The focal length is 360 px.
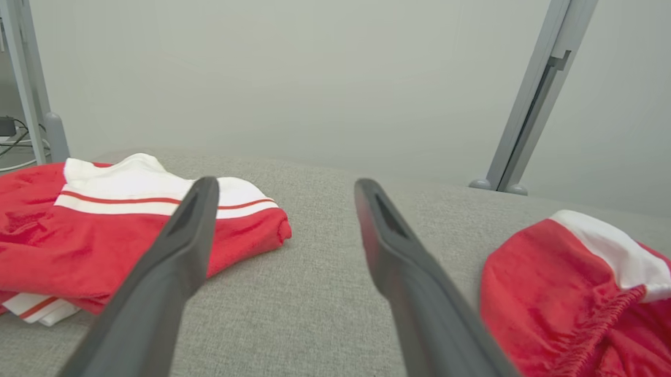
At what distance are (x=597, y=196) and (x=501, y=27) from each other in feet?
1.301

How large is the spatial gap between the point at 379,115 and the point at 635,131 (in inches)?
17.98

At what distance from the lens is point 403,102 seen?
26.95 inches

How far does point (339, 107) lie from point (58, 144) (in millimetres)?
690

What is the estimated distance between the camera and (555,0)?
0.586 metres

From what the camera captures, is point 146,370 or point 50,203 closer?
point 146,370

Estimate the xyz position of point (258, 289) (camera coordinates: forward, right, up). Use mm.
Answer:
(252, -54, -71)

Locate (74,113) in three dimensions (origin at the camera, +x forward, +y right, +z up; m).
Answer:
(0.754, -0.600, 0.172)

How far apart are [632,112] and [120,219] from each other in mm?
812

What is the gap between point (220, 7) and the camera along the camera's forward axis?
0.622 meters

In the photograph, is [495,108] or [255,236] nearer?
[255,236]

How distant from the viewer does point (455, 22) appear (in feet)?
2.002

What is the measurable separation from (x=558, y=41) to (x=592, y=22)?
0.177ft

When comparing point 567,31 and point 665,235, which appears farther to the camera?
point 567,31

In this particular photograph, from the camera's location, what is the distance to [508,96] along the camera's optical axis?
0.667 metres

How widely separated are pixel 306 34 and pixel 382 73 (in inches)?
6.15

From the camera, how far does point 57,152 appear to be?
2.642ft

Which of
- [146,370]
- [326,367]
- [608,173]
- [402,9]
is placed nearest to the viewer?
[146,370]

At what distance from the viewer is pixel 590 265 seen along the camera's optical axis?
0.257 m

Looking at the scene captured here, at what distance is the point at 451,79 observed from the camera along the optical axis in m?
0.658

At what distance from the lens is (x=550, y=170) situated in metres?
0.733

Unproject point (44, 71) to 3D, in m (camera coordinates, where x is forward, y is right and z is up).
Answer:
(0.708, -0.645, 0.258)

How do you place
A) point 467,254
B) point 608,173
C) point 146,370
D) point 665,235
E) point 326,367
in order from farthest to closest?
1. point 608,173
2. point 665,235
3. point 467,254
4. point 326,367
5. point 146,370
